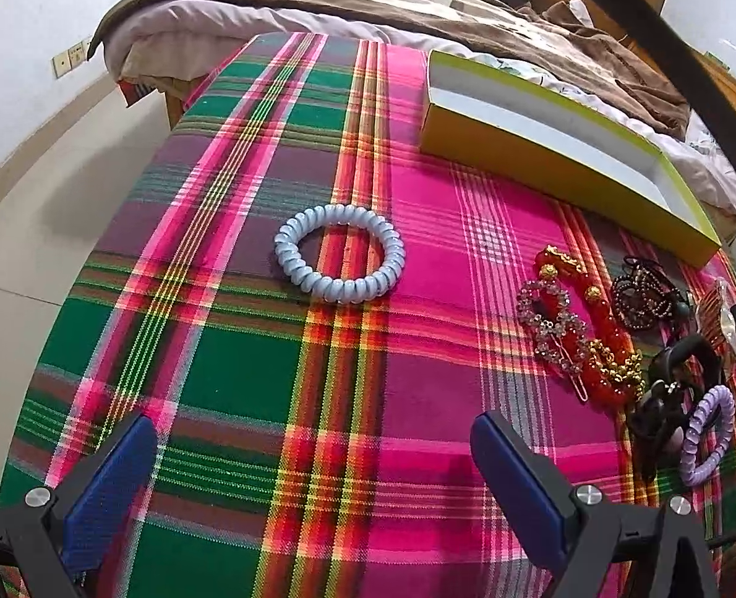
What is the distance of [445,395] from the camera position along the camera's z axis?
0.134 metres

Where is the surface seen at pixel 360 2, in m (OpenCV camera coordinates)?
(0.011, -0.688, 0.687)

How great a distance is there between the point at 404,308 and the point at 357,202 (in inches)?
2.54

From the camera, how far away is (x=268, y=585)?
0.277 feet

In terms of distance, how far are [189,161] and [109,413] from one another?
0.142 m

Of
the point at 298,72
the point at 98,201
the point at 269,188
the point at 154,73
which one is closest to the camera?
the point at 269,188

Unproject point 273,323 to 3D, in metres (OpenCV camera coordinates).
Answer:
(-0.035, 0.009, 0.137)

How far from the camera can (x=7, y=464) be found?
0.255 feet

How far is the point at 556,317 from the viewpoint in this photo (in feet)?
0.510

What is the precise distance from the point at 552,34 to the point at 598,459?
1723mm

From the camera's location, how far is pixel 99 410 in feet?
0.334

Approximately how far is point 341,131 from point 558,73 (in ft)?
2.764

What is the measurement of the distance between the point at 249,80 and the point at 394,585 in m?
0.328

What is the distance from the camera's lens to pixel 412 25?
0.609 m

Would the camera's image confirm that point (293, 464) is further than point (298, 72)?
No

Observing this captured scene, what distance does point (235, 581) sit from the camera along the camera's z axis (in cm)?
8.3

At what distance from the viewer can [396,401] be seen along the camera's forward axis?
12.9 centimetres

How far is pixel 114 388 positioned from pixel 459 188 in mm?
200

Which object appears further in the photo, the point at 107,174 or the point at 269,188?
the point at 107,174

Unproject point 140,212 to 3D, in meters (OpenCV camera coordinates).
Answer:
(-0.108, -0.043, 0.157)

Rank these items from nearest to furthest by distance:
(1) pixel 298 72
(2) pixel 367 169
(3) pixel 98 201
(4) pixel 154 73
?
(2) pixel 367 169, (1) pixel 298 72, (4) pixel 154 73, (3) pixel 98 201

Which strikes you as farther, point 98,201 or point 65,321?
point 98,201

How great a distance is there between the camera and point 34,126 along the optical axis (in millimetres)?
819
